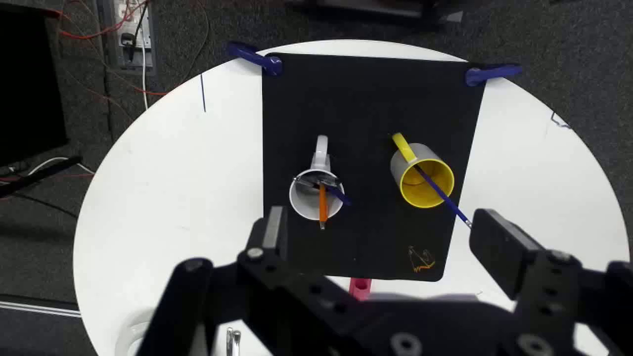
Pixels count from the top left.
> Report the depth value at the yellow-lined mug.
60.4 centimetres
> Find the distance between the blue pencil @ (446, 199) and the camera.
52.3 centimetres
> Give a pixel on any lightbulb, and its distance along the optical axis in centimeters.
not visible
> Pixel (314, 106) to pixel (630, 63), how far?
132.7 centimetres
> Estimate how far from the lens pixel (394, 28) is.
122.1 centimetres
